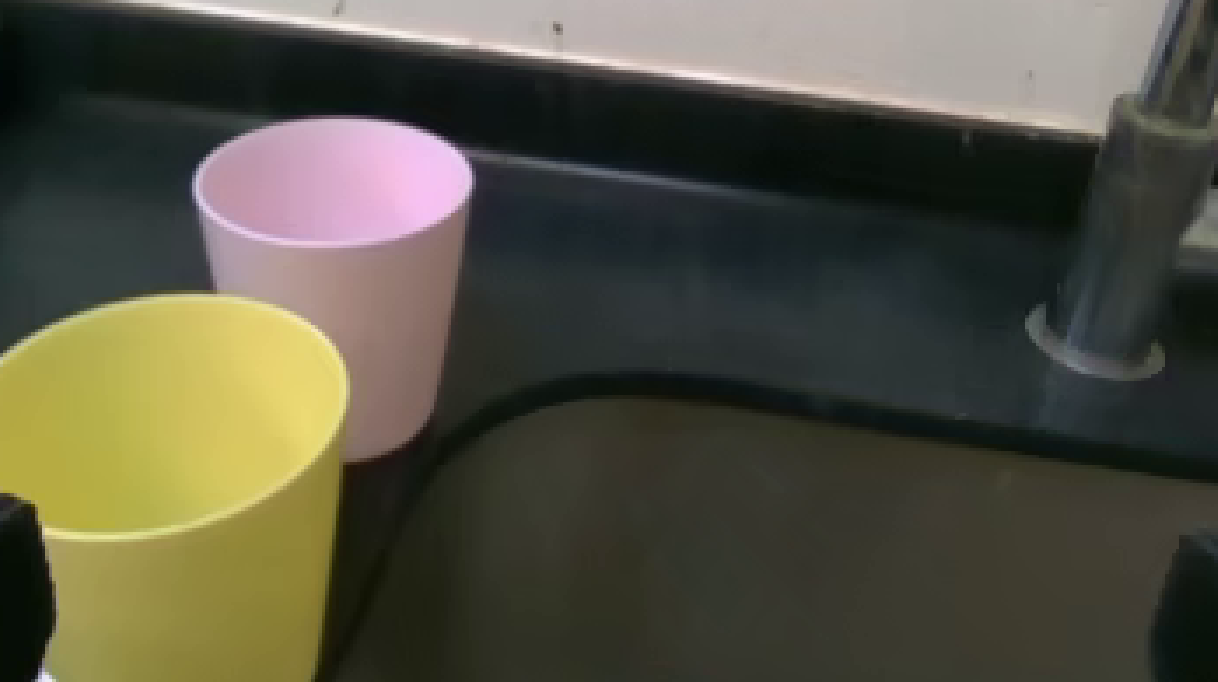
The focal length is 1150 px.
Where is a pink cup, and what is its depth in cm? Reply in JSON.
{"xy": [334, 194], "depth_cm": 35.2}
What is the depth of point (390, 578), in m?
0.303
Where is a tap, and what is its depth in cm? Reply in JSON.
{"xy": [1167, 225], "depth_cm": 37.7}
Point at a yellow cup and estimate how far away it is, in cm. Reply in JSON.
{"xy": [155, 417], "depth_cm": 26.6}
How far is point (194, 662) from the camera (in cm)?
22.4
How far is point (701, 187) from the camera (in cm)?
49.5
